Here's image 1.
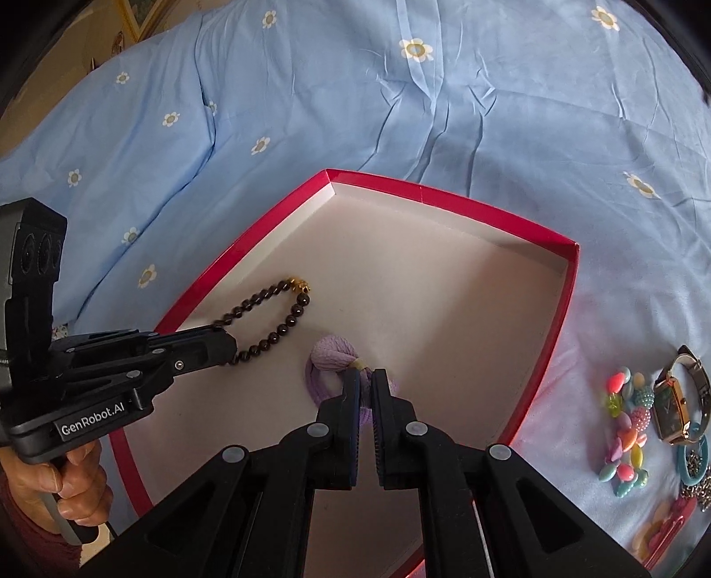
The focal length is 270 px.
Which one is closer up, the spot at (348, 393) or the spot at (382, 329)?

The spot at (348, 393).

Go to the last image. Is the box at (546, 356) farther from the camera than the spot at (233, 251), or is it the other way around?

The spot at (233, 251).

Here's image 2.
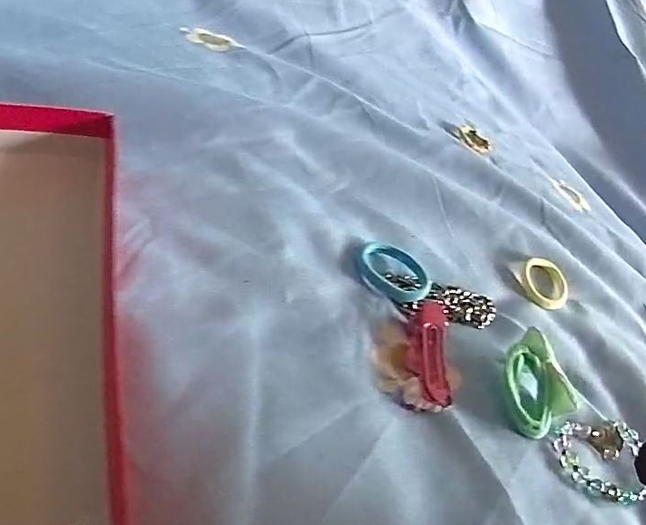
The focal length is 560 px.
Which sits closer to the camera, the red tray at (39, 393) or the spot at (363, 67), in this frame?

The red tray at (39, 393).

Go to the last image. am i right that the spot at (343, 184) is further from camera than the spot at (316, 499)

Yes.

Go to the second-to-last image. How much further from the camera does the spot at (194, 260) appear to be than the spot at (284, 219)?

2.7 inches.

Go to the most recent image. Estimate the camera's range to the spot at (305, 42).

18.1 inches.

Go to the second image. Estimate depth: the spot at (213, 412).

7.3 inches.

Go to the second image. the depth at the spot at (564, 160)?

22.9 inches.

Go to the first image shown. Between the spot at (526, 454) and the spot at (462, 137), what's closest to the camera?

The spot at (526, 454).

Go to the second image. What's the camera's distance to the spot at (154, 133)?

11.9 inches.

